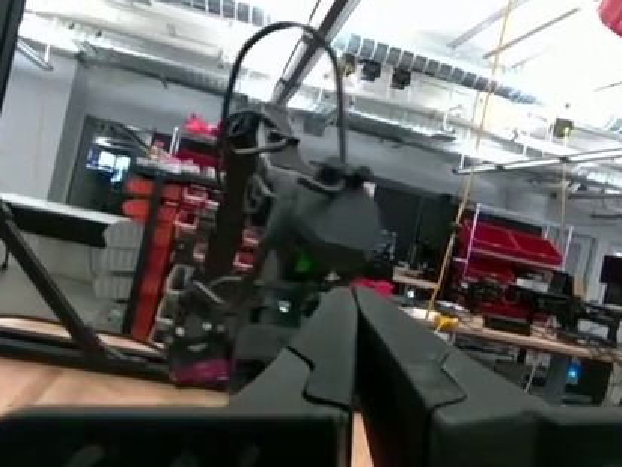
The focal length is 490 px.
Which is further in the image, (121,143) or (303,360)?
(121,143)

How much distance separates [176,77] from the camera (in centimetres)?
506.3

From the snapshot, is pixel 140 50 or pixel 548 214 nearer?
pixel 140 50

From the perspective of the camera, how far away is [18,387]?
61.3 centimetres

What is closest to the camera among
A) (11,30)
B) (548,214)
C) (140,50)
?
(11,30)

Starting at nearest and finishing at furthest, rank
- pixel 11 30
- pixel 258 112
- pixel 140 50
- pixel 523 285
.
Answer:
pixel 258 112 < pixel 11 30 < pixel 523 285 < pixel 140 50

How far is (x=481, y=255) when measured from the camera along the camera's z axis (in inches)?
152.61

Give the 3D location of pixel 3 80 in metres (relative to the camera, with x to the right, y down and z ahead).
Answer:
(-0.443, -0.220, 0.684)

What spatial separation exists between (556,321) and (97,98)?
4747 mm

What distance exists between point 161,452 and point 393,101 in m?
5.169

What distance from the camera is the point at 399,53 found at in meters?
4.269

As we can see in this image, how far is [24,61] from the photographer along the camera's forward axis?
4817 mm

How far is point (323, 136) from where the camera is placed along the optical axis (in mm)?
5079

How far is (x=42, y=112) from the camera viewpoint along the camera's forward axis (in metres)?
4.836

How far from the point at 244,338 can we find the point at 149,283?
253.8 cm

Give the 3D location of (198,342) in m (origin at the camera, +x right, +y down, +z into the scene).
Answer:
(-0.080, 0.077, 0.345)

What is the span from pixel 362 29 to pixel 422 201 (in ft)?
5.867

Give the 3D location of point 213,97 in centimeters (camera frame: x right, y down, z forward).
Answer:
(-104.7, -145.4, 514.2)

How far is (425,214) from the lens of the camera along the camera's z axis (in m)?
4.984

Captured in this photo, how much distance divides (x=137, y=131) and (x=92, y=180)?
0.673 m

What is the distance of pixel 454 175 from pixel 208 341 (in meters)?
5.246

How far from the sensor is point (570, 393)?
371.2 centimetres
